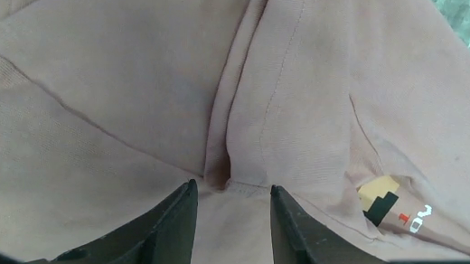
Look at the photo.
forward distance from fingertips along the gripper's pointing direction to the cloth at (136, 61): 33 millimetres
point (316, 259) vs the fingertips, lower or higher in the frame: lower
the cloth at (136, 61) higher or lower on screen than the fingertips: higher
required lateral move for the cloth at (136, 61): left
